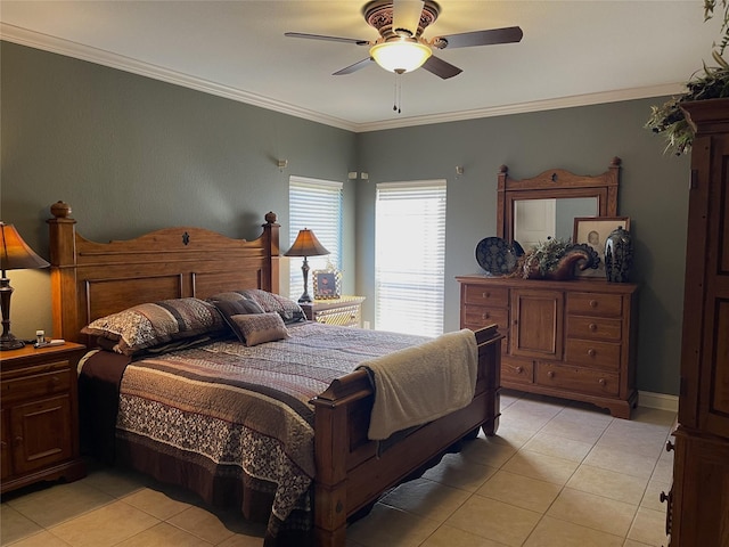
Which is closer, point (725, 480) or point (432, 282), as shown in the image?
point (725, 480)

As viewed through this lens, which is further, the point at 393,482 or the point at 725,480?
the point at 393,482

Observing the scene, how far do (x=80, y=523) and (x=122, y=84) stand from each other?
2.86m

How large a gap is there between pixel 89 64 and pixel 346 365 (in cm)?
267

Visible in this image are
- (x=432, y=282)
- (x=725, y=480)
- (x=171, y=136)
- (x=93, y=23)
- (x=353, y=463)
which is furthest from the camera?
(x=432, y=282)

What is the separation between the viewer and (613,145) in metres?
4.62

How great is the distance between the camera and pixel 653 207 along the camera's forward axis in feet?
14.7

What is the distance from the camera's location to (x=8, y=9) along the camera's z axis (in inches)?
115

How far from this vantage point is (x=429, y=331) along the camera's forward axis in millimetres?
5820

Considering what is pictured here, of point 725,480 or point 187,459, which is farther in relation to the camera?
point 187,459

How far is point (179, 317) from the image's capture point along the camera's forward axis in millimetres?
3539

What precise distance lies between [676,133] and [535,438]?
2563 mm

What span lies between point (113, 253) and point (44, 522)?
172 cm

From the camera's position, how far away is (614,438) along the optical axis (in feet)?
12.7

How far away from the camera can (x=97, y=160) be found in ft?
12.1

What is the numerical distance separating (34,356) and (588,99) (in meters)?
4.60

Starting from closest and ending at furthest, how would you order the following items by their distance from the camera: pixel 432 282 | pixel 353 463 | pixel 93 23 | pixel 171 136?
pixel 353 463 → pixel 93 23 → pixel 171 136 → pixel 432 282

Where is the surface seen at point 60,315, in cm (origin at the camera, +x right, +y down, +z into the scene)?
(-194, 27, 339)

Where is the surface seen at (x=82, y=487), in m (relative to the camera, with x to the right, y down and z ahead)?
(-1.63, 1.23, 3.06)

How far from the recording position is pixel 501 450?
11.9 ft

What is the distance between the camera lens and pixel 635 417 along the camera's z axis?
429 centimetres

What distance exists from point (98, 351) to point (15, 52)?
1.90 m

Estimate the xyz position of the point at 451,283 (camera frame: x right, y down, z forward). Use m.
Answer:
(0.92, 0.10, 5.59)
